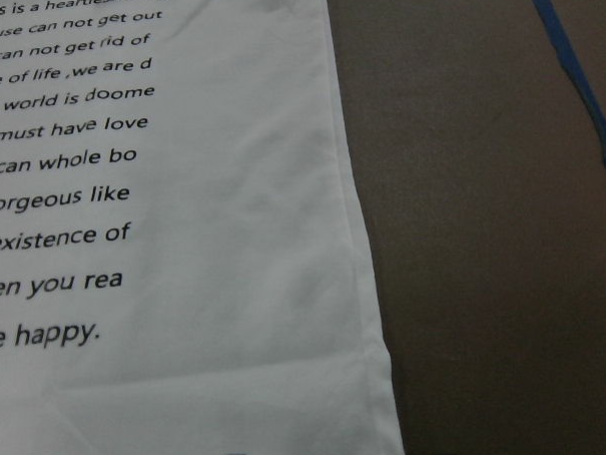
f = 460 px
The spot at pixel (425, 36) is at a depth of 262mm.
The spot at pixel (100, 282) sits 200mm from the camera.
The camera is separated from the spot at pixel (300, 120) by 236mm.
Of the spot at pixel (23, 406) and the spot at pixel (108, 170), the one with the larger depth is the spot at pixel (108, 170).
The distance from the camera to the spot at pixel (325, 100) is 242mm.
